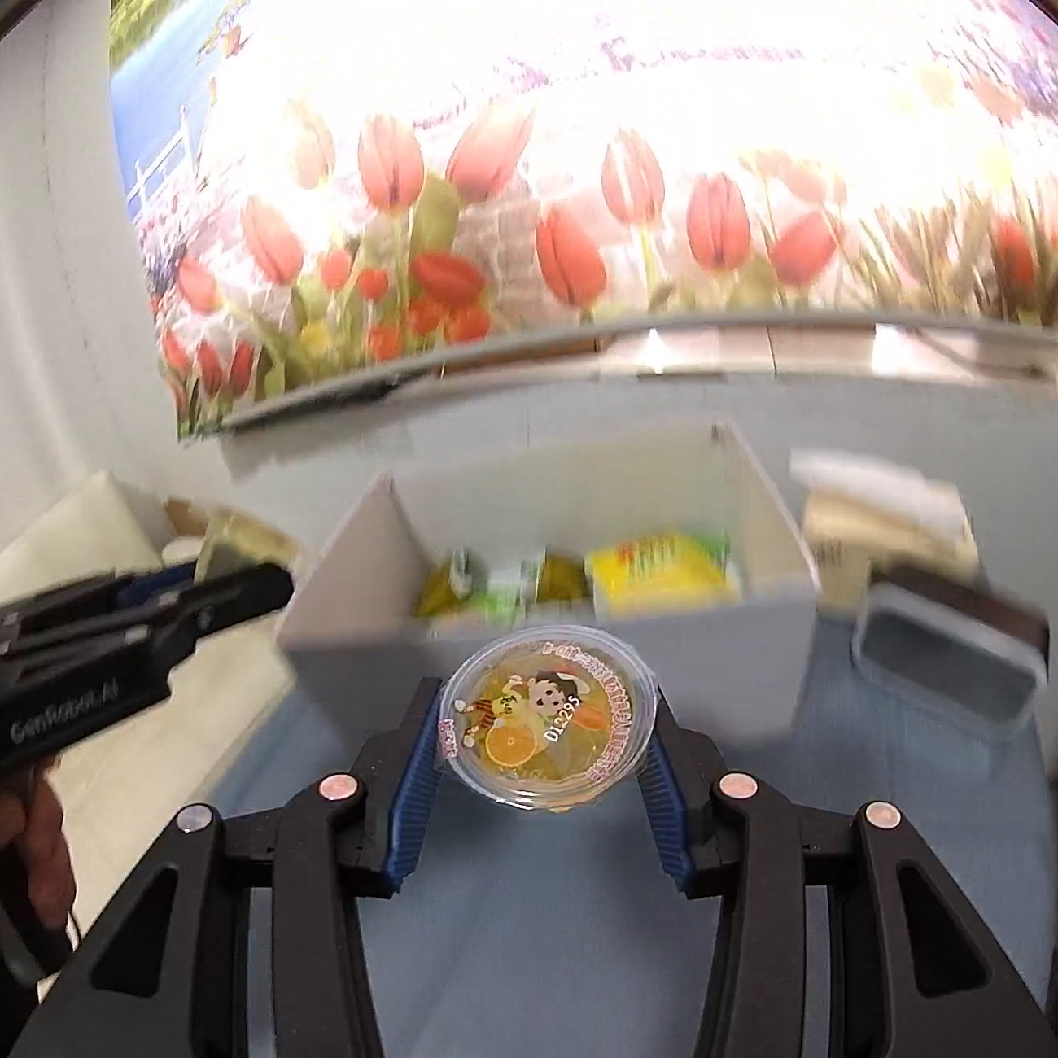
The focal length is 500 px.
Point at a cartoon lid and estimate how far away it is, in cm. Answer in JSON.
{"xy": [549, 714], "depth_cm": 10.4}
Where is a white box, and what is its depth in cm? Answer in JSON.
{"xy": [730, 666], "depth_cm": 22.5}
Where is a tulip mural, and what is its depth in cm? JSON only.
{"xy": [567, 196], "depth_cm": 36.8}
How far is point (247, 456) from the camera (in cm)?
80.5
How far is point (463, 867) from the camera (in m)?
0.24
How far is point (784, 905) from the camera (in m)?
0.05
